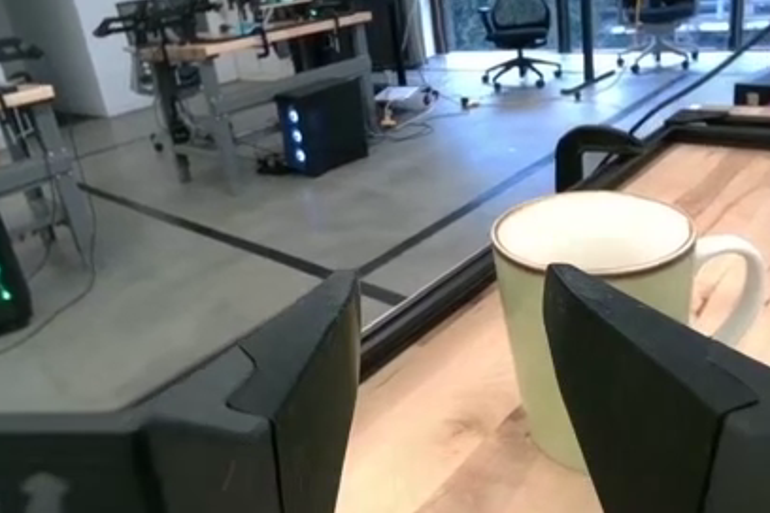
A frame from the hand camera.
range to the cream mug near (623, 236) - 28 cm
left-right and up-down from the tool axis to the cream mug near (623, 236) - Right by 10 cm / down by 6 cm
